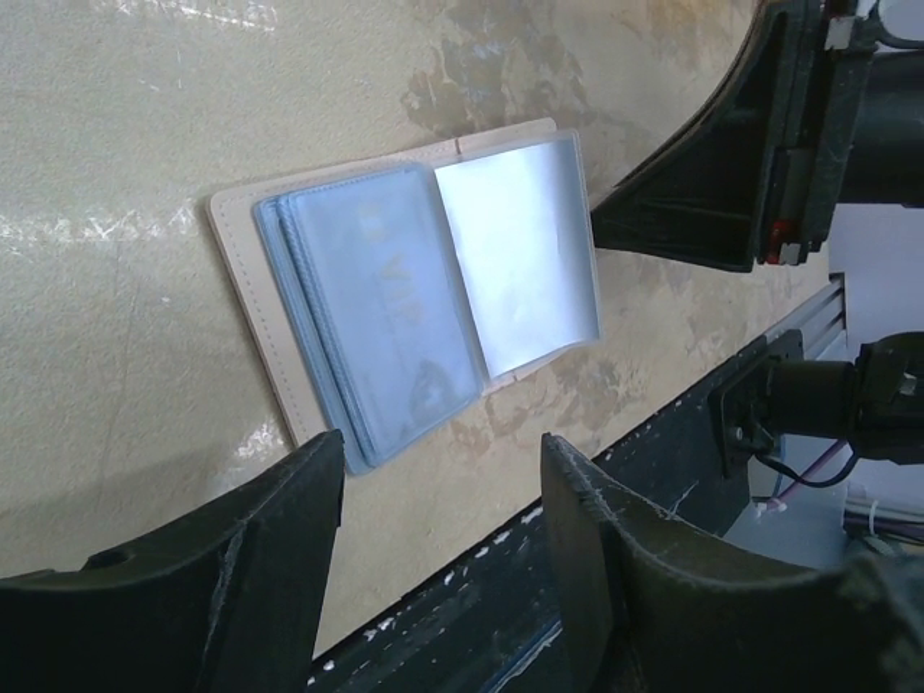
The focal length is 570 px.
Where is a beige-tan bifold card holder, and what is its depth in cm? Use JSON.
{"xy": [412, 280], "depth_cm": 20.2}
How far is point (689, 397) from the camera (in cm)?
38.9
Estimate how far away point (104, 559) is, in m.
0.071
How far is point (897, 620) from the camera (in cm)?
3.2
